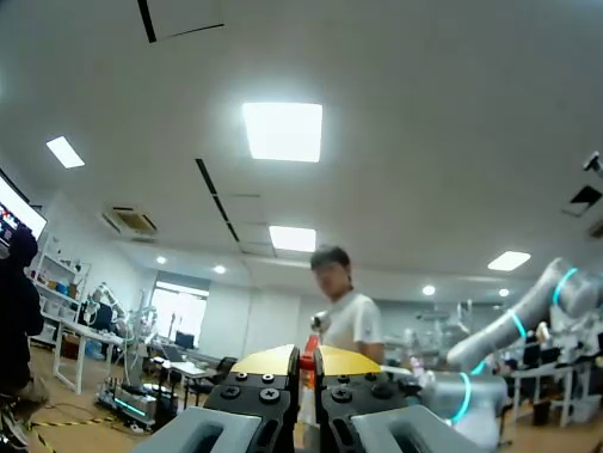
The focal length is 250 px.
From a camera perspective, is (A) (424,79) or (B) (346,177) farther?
(B) (346,177)

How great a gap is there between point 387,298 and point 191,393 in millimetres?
4187

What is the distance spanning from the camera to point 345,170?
2255 mm

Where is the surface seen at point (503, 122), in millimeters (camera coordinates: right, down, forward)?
(1605, -867, 1424)

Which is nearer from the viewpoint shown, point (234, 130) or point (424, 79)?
point (424, 79)

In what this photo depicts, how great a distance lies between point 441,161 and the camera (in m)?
1.963

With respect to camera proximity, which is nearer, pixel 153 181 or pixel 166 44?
pixel 166 44

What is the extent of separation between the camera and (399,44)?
3.853ft

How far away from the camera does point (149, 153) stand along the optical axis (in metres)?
2.190

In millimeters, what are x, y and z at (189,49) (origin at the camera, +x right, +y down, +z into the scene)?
(-767, -1206, 1283)

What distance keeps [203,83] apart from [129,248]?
4.214 m

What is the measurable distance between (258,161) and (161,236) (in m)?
2.649

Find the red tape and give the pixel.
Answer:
(311, 361)

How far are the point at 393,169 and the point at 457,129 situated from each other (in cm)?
70.9

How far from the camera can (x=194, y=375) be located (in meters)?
1.799

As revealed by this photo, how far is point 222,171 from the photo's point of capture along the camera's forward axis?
240.0 cm

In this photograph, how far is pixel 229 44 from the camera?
127.7 centimetres

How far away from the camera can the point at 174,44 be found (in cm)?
123.2
